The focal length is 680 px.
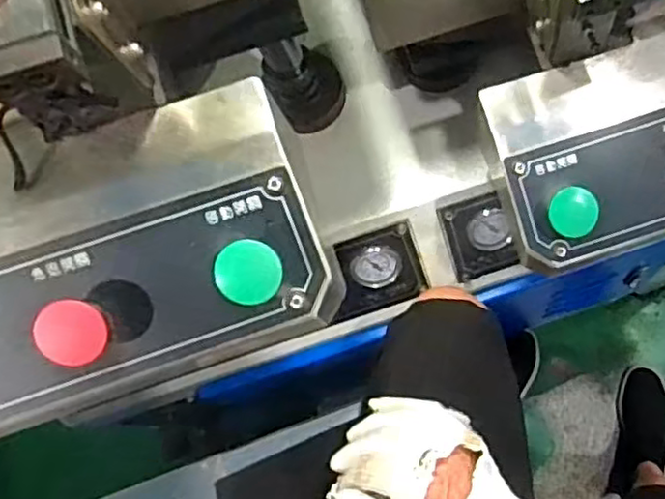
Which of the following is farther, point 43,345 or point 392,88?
point 392,88

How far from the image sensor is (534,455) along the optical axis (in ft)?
4.087

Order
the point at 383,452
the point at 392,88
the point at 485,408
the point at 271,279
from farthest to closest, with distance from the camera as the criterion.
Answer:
the point at 392,88 → the point at 485,408 → the point at 383,452 → the point at 271,279

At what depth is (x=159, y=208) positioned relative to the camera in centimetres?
45.8

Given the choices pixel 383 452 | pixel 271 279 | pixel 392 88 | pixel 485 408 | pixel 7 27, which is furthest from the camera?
pixel 392 88

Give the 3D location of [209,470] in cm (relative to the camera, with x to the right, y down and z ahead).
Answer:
(-11.4, 21.6, 68.6)

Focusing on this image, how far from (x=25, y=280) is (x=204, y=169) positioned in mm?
129

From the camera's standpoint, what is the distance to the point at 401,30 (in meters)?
0.548

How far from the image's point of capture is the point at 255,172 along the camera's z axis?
0.450 meters

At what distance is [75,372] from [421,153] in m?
0.377

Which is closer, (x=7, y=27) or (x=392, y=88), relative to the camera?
(x=7, y=27)

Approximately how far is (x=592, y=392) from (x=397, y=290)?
28.46 inches

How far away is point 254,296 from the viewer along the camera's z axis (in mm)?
439

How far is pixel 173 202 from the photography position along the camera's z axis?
1.503 ft

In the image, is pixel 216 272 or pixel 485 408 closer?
pixel 216 272

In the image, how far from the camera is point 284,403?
1018mm

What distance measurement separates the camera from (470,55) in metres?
0.654

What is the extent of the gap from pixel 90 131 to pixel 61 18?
0.356 feet

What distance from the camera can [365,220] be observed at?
2.263 feet

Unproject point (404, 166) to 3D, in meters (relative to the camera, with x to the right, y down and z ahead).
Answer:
(0.077, -0.083, 0.694)

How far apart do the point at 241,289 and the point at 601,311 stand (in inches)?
40.98

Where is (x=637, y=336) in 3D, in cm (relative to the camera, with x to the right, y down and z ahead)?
(61.4, 17.4, 126.1)

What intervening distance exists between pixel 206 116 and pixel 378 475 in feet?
0.876
